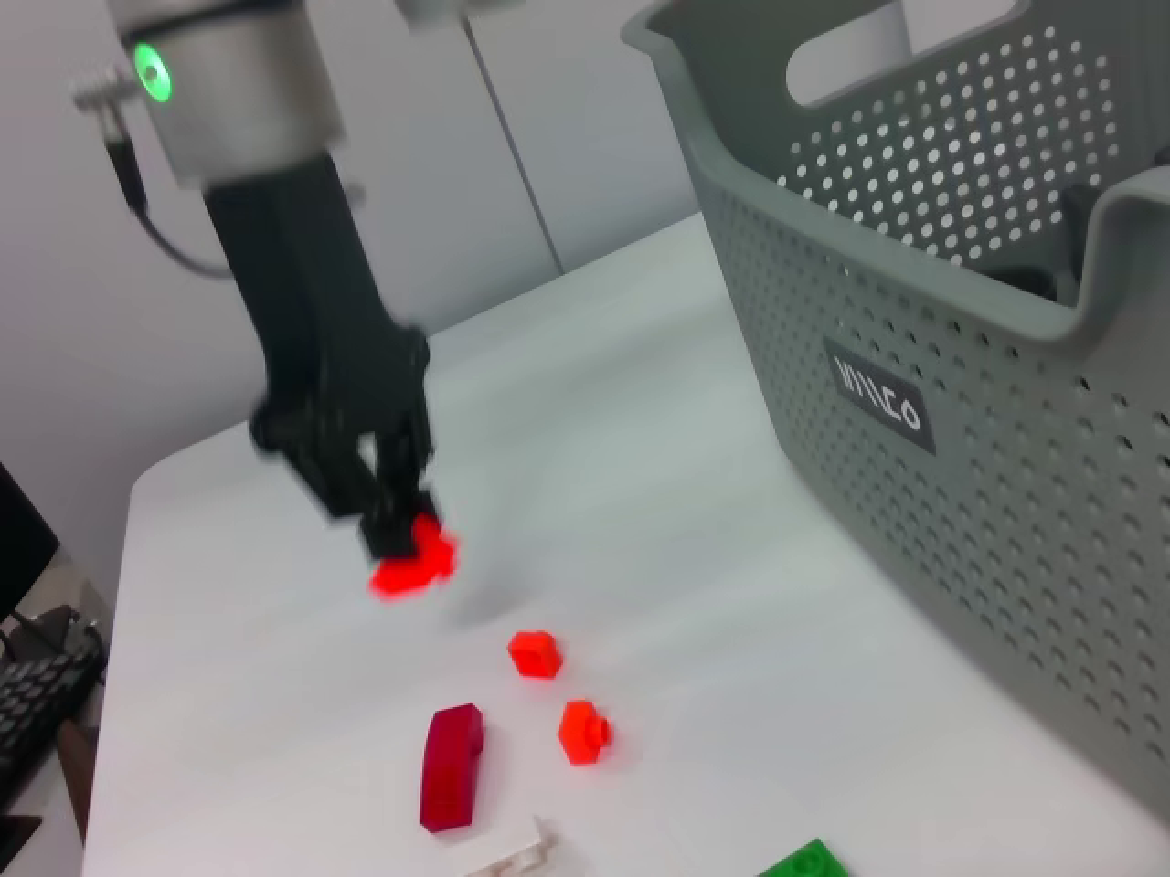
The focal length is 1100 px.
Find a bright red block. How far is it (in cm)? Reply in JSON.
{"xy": [587, 731], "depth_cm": 37.7}
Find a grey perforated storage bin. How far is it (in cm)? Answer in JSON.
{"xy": [977, 421], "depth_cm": 27.2}
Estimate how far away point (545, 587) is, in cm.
47.1
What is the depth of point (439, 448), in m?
0.610
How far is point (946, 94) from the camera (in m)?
0.473
